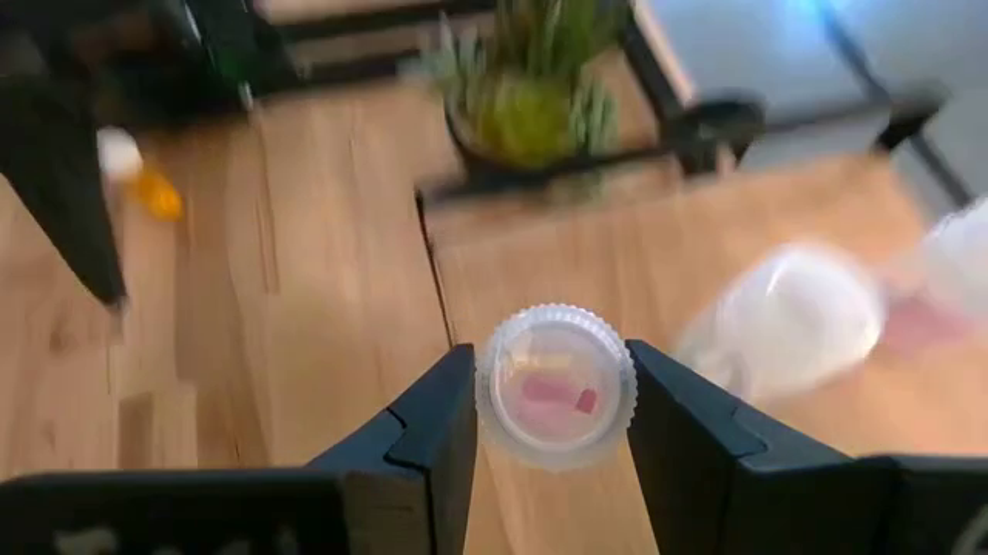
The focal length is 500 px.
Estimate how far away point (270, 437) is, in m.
0.294
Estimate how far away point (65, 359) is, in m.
0.307
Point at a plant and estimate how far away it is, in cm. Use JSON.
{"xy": [533, 110], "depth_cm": 30.6}
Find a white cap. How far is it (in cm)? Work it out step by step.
Position in the image: (558, 390)
Edge pixels: (555, 306), (555, 469)
Span in the image = 469 - 306 = 163 px
Real span ≈ 3.0 cm
Depth = focal length * real span / span in the image = 500 * 3.0 / 163 = 9.2 cm
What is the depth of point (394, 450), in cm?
6.2
